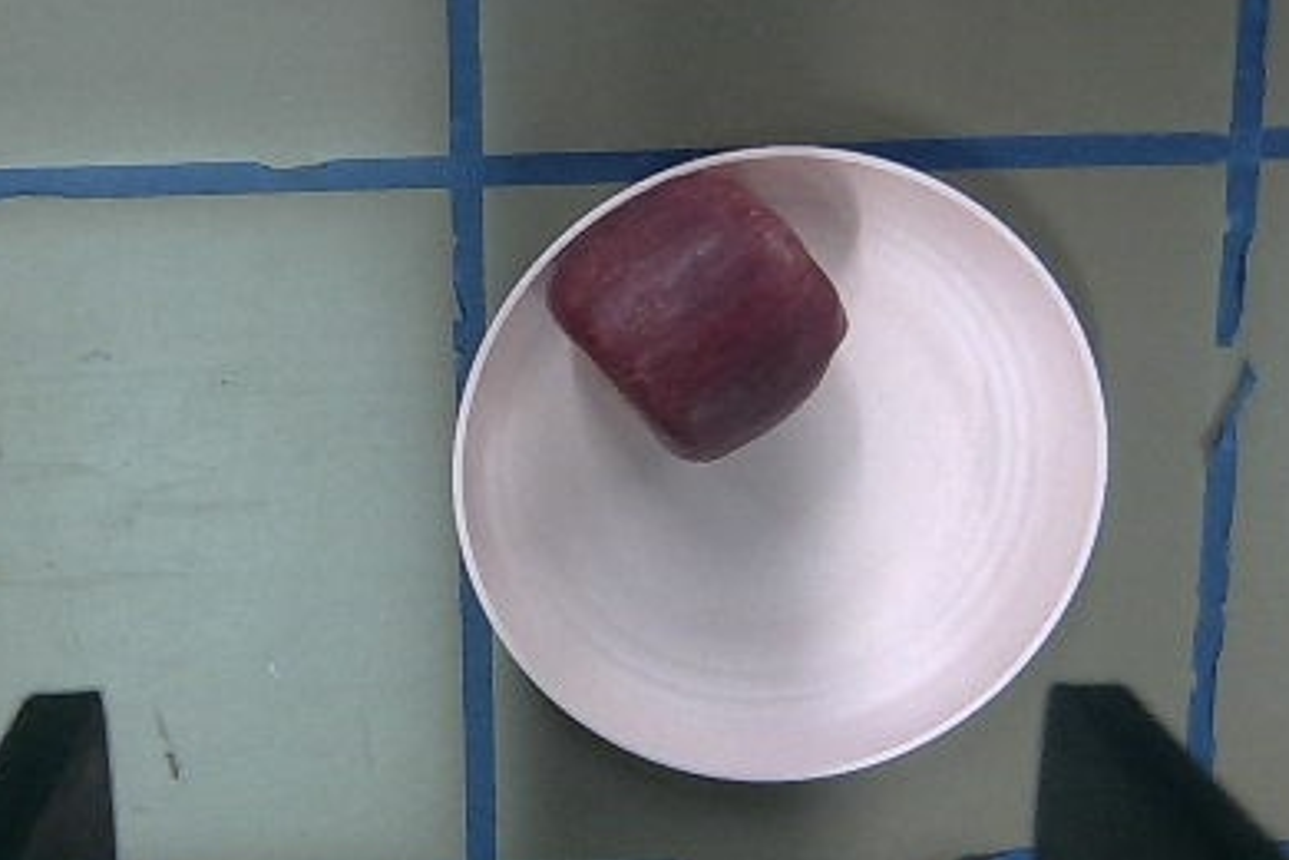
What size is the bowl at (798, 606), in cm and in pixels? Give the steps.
Actual span ≈ 19.7 cm
Edge pixels: (454, 463), (1105, 463)
Apparent span = 1105 - 454 = 651 px
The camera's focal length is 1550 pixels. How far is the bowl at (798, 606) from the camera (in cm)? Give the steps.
Distance from the camera = focal length × actual span / apparent span = 1550 × 19.7 / 651 = 46.9 cm
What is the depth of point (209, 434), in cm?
49.0
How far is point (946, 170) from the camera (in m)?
0.475
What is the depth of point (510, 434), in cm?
48.1
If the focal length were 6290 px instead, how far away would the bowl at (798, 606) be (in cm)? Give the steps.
Distance from the camera = focal length × actual span / apparent span = 6290 × 19.7 / 651 = 190.3 cm
